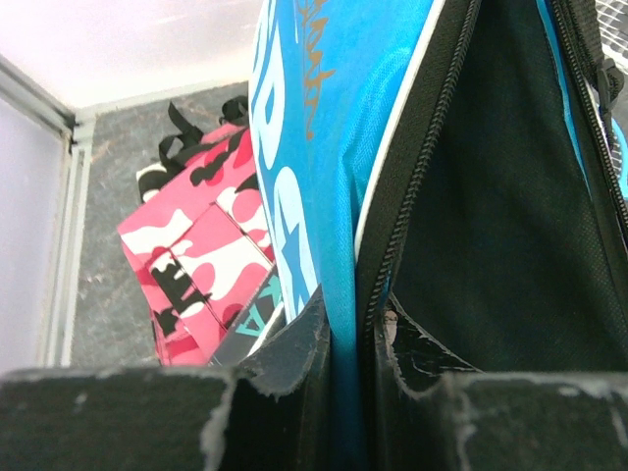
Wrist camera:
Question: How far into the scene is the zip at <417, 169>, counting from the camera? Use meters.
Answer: 0.105 m

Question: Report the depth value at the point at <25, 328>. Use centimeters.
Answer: 52.4 cm

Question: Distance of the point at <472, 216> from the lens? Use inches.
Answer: 8.6 in

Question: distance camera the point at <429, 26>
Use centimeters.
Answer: 10.8 cm

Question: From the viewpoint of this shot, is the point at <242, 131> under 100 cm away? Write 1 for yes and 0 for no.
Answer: 1

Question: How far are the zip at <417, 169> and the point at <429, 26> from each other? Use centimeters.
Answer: 3.9 cm

